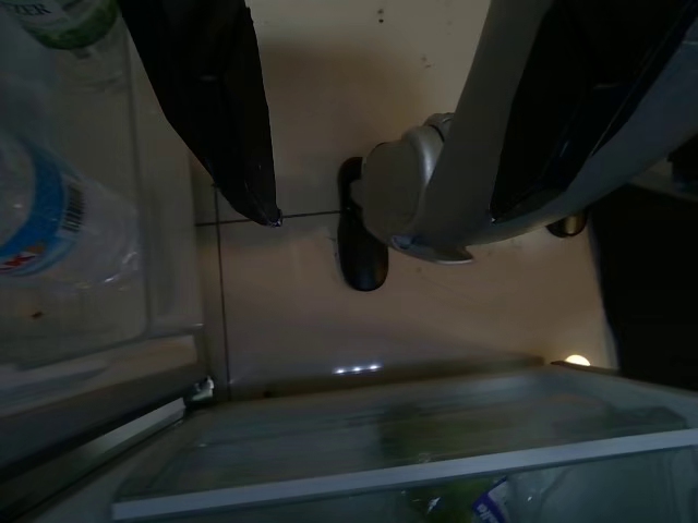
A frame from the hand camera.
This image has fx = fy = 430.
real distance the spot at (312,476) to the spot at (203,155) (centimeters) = 25
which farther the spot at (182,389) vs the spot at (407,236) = spot at (182,389)
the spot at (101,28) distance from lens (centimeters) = 23
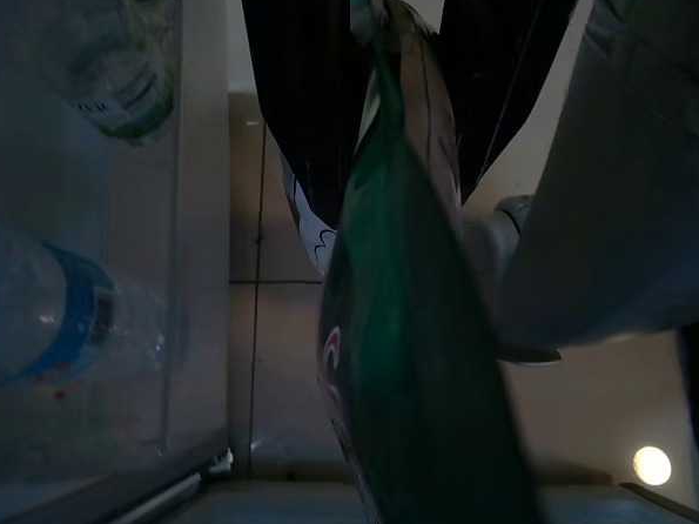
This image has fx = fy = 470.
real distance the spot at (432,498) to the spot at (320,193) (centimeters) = 5
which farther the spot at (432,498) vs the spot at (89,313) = spot at (89,313)
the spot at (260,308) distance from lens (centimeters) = 63
